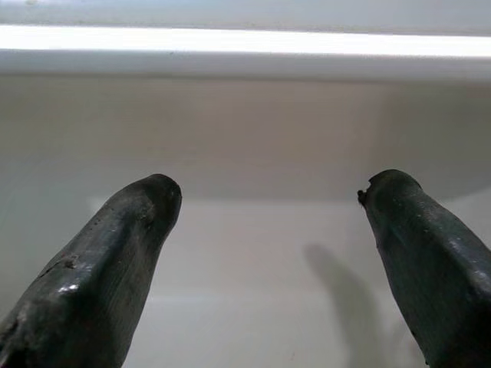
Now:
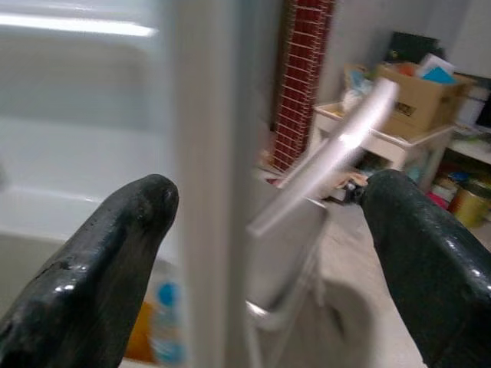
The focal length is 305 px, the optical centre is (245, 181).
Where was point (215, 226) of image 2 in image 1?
out of view
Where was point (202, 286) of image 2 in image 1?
out of view
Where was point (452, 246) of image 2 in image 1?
on the gripper
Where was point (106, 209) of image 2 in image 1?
on the gripper
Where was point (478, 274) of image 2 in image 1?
on the gripper
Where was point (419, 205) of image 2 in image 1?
on the gripper
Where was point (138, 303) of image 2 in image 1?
on the gripper
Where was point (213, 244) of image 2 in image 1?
out of view
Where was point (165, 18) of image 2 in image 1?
out of view
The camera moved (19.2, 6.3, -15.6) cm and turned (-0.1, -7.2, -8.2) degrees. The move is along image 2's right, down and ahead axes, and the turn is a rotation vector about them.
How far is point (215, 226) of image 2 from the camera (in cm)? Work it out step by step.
In image 1: out of view, so can't triangulate
Estimated depth ≈ 28.2 cm
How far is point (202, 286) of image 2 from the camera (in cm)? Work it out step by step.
In image 1: out of view, so can't triangulate
Estimated depth ≈ 31.6 cm
